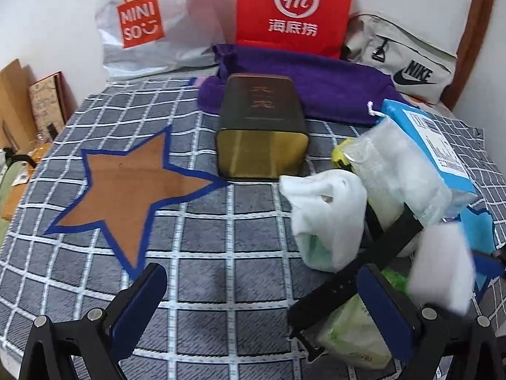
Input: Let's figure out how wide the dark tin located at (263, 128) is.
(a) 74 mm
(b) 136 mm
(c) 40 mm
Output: a
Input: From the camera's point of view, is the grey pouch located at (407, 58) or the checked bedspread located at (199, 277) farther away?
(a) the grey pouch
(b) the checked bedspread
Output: a
